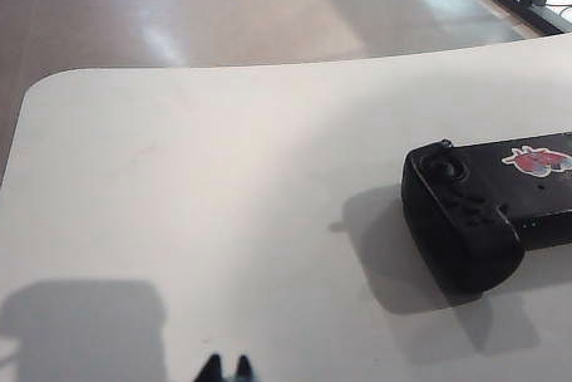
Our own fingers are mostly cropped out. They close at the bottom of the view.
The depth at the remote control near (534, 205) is 369 mm.
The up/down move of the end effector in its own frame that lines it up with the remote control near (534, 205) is 132 mm down.
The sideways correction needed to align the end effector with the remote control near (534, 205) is 170 mm to the right.
